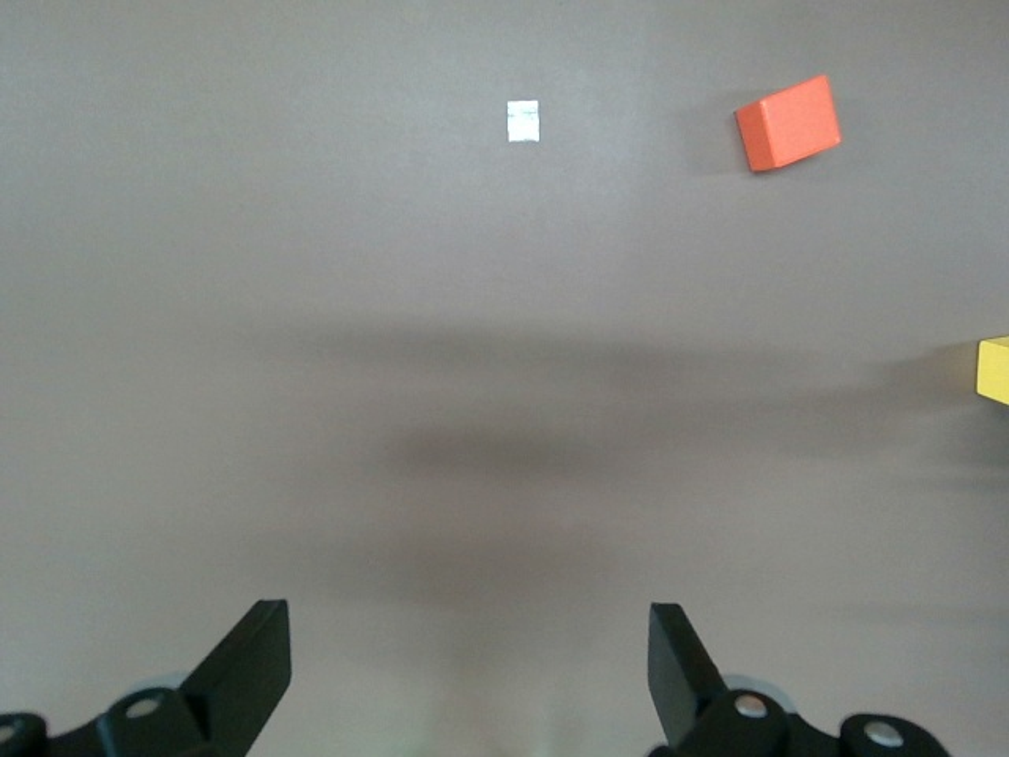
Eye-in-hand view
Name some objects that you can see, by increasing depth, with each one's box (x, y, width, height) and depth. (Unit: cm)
orange block: [736, 74, 106, 98]; 43.9 cm
white square sticker: [508, 101, 31, 41]; 47.2 cm

